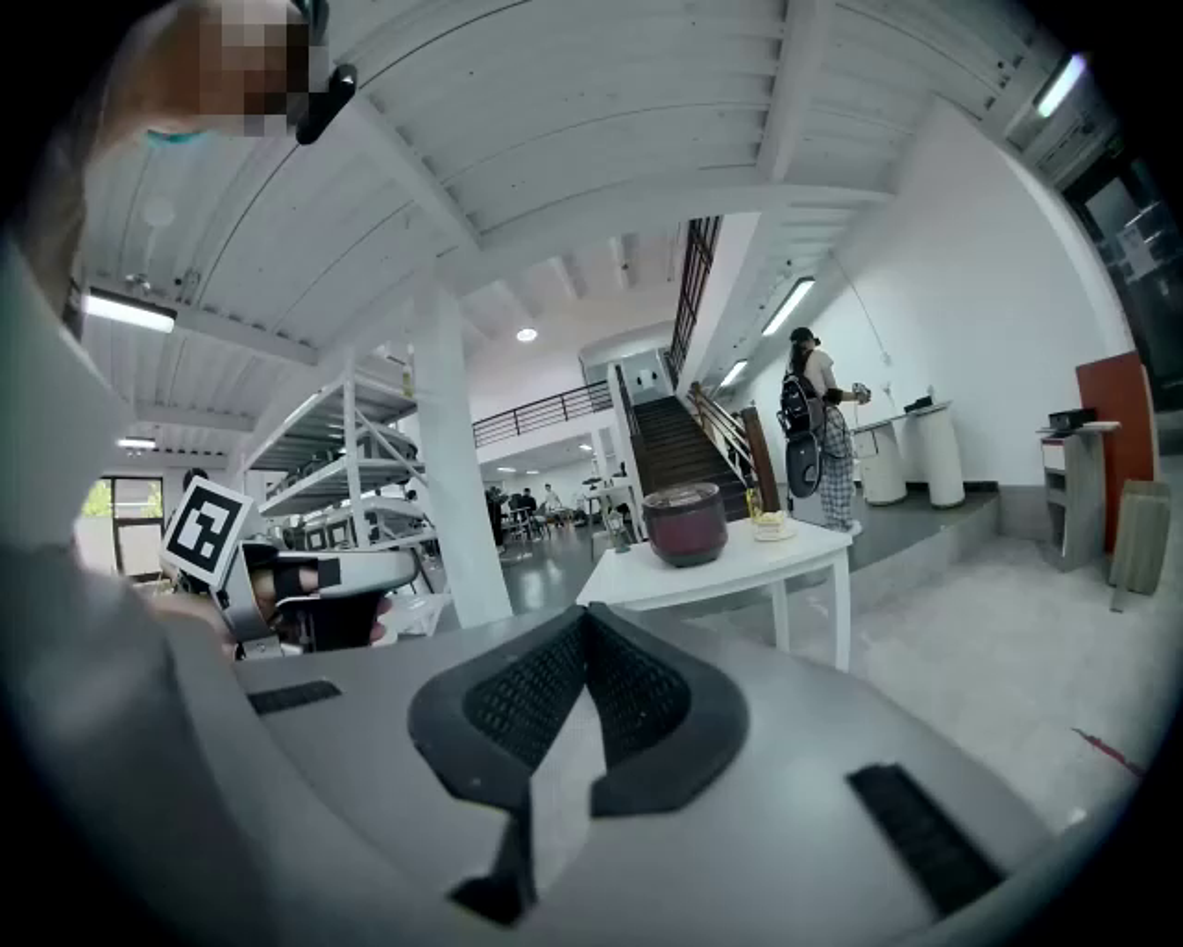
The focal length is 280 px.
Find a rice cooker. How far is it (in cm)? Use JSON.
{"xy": [688, 524], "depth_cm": 74.9}
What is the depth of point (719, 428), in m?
4.229
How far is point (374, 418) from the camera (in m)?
1.684
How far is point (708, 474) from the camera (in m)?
3.961
